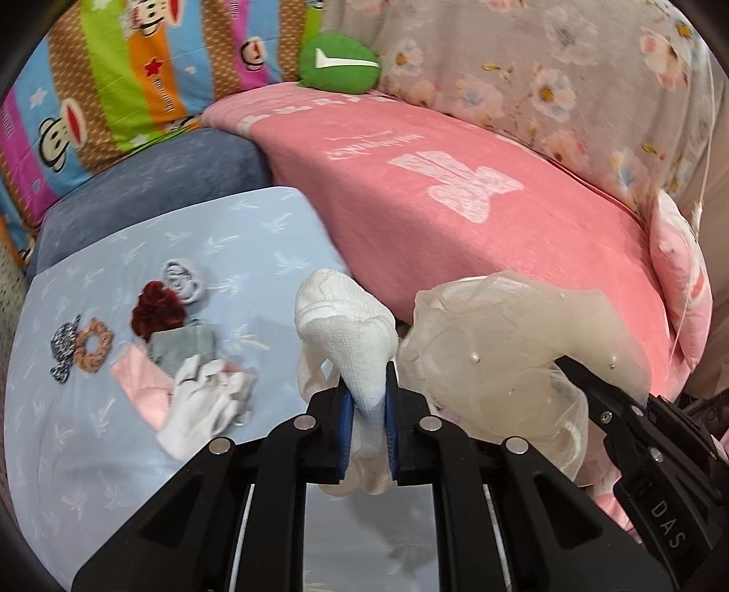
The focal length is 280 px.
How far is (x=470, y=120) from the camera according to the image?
828 millimetres

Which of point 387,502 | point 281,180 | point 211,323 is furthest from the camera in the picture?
point 281,180

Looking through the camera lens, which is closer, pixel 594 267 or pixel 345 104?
pixel 594 267

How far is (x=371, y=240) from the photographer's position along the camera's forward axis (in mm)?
501

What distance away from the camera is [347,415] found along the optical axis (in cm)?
8.5

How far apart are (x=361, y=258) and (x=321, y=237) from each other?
0.16 meters

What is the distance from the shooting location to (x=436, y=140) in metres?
0.61

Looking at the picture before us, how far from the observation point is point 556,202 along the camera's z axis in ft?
1.67

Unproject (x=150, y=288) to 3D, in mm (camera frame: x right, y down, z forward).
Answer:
(-234, -10, 230)

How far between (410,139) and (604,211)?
0.57 meters

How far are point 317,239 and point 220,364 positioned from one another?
8.90 inches

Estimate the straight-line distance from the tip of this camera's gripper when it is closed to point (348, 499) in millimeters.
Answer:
148

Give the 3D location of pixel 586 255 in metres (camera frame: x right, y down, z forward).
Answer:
(0.395, -0.078, 0.400)

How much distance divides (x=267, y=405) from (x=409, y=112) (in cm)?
90.4

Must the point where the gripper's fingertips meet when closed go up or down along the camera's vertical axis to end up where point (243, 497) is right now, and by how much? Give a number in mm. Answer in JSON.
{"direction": "down", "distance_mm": 22}

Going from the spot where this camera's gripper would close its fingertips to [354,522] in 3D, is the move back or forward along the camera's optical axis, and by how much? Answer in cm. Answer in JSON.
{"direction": "forward", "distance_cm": 4.7}

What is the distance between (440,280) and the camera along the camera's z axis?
0.43 metres

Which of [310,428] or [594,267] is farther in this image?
[594,267]

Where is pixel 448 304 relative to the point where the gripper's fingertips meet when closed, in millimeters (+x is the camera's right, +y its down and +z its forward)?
(38, -32, 3)

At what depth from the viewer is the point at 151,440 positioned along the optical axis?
18.3 centimetres

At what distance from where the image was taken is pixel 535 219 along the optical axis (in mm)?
441

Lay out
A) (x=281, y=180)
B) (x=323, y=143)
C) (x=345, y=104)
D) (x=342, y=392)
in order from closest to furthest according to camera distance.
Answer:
(x=342, y=392)
(x=323, y=143)
(x=281, y=180)
(x=345, y=104)

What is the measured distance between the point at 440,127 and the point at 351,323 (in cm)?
80.0

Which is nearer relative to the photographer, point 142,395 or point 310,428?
point 310,428

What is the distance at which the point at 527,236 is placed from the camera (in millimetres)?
401

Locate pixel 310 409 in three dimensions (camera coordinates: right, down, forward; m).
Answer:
(-0.020, 0.037, 0.087)

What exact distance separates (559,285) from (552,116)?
68.5 centimetres
